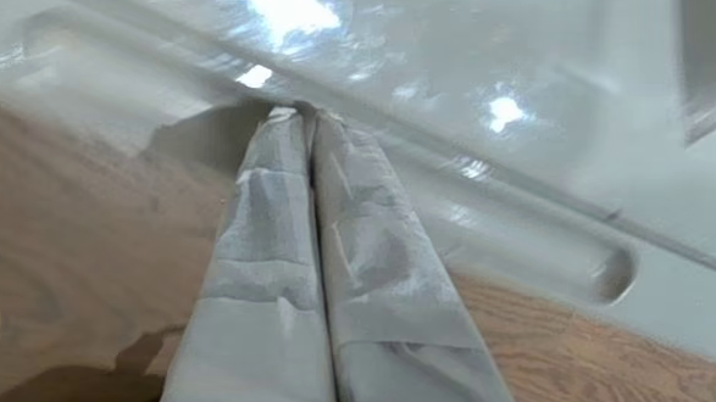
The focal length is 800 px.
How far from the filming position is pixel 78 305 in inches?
30.21

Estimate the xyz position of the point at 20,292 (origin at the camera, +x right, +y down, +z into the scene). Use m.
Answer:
(-0.329, 0.090, 0.738)

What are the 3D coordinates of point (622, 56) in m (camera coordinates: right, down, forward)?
(0.050, -0.028, 0.162)

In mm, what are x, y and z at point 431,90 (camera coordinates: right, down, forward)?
(13, -21, 153)

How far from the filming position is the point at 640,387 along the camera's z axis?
44.30 inches

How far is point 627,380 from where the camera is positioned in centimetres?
110.8

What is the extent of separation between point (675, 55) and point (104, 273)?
0.69 meters

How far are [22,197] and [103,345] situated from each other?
177 mm

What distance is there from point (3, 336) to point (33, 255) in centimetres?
8.9

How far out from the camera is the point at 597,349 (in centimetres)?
106.6

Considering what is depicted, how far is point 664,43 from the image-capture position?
0.17m

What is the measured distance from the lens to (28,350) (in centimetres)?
75.7

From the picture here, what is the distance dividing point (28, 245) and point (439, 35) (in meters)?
0.67

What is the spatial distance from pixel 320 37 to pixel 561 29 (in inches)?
1.82

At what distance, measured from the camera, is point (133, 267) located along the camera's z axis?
2.566 ft

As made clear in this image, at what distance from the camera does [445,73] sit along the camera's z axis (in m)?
0.15

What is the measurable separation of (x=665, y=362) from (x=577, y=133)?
1.05 m

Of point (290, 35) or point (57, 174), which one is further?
point (57, 174)

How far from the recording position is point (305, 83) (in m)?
0.14
